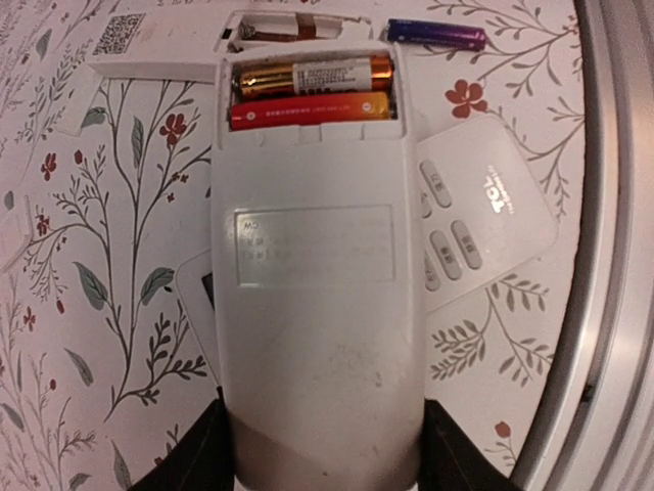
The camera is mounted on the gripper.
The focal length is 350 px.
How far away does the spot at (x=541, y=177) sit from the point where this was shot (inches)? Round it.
5in
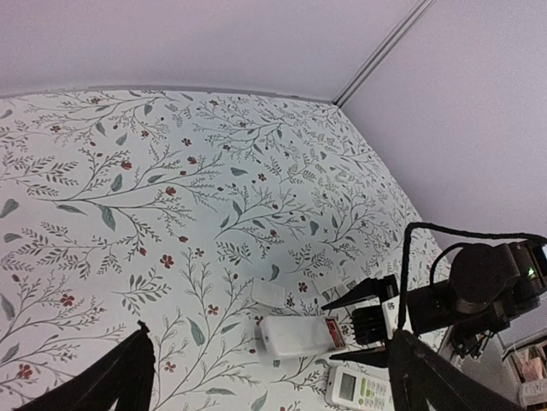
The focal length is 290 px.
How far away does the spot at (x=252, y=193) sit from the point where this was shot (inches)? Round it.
19in
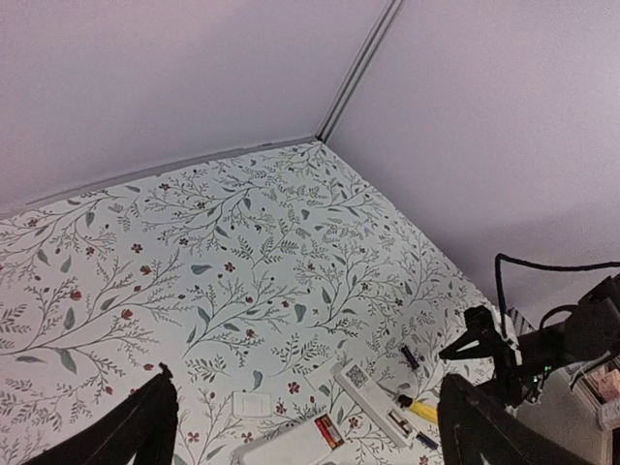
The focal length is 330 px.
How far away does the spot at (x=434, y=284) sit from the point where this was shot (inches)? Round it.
26in
